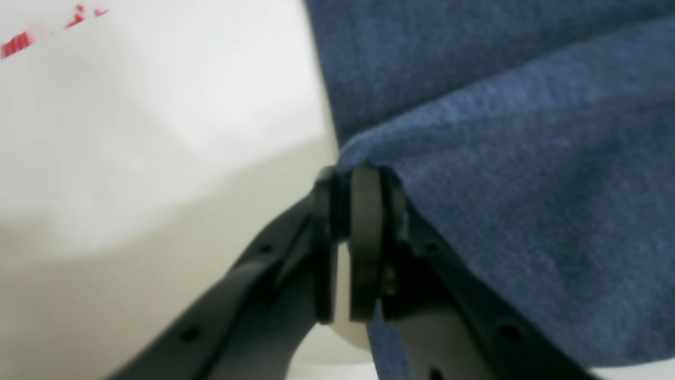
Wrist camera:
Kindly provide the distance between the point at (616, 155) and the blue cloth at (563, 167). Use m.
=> Approx. 0.017 m.
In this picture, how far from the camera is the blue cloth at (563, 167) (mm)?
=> Approx. 123 mm.
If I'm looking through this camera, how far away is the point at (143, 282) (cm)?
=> Approx. 19.0 cm.
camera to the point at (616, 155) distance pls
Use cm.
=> Approx. 11.9 cm.
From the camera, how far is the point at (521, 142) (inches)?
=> Approx. 4.9 in.
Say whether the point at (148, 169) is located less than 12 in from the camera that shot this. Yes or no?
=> Yes.
